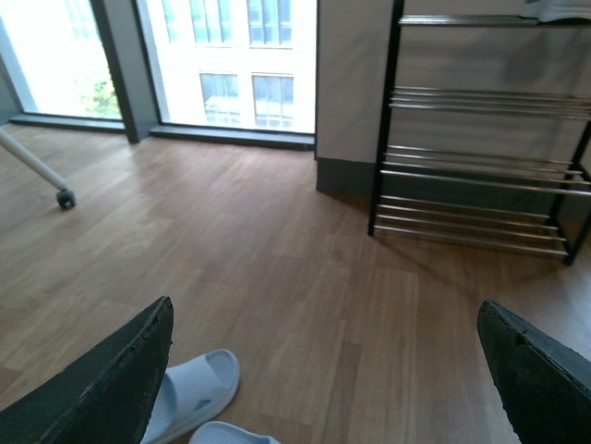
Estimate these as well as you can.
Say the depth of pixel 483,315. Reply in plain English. Pixel 483,315 appears at a camera distance of 9.8 centimetres.
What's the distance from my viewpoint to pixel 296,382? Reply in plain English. Pixel 296,382 is at a depth of 65.4 centimetres.
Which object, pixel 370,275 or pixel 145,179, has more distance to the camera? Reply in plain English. Checking pixel 370,275 against pixel 145,179, the farther from the camera turns out to be pixel 145,179.
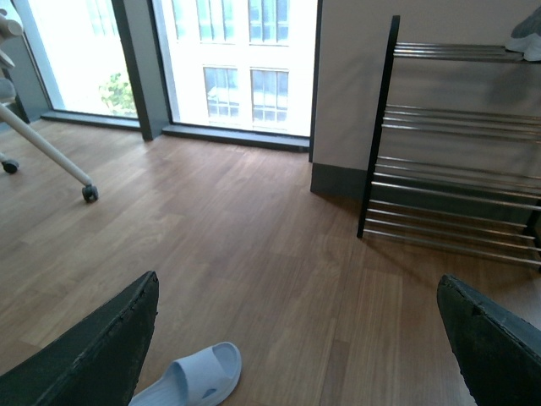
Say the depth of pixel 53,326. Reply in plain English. Pixel 53,326 appears at a camera distance of 71.7 centimetres.
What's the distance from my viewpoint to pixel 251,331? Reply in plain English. Pixel 251,331 is at a depth of 69.7 centimetres.
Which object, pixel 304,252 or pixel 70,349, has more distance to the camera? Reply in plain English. Checking pixel 304,252 against pixel 70,349, the farther from the camera turns out to be pixel 304,252.
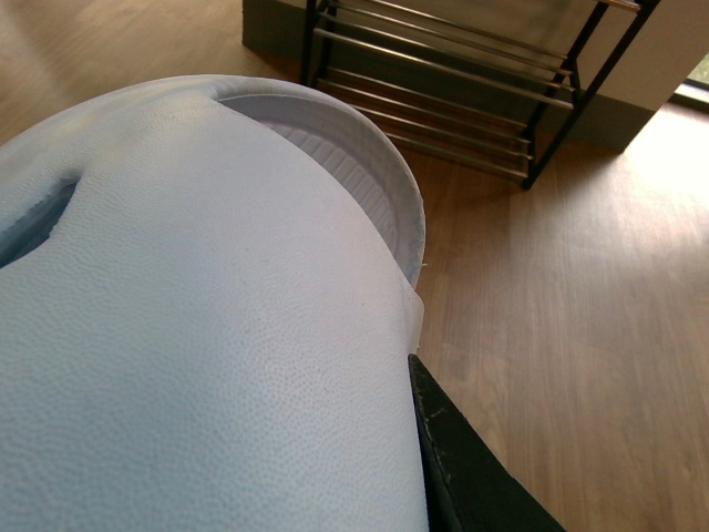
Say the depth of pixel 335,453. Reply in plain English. Pixel 335,453 appears at a camera distance of 6.1 centimetres.
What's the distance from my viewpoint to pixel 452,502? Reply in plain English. Pixel 452,502 is at a depth of 5.9 centimetres.
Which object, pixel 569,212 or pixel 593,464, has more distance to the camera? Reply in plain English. Checking pixel 569,212 against pixel 593,464, the farther from the camera turns out to be pixel 569,212.
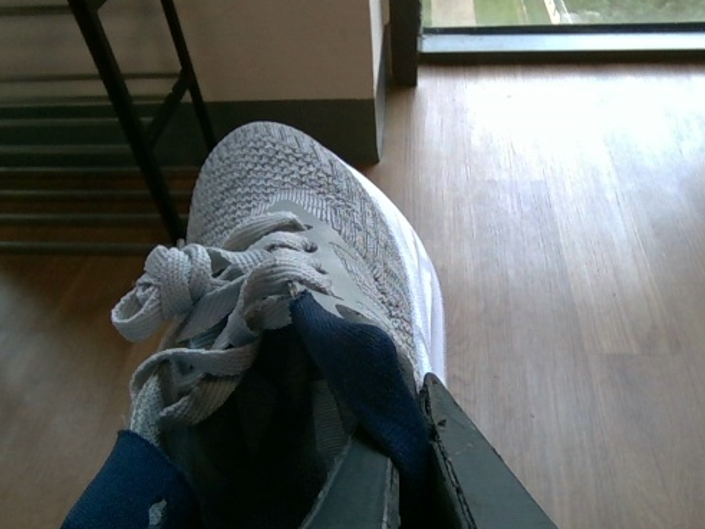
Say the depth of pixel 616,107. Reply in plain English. Pixel 616,107 appears at a camera distance of 109.6 centimetres.
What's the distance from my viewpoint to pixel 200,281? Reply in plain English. Pixel 200,281 is at a depth of 12.8 centimetres.
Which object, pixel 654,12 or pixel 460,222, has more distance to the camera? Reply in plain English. Checking pixel 654,12 against pixel 460,222, the farther from the camera turns out to be pixel 654,12.
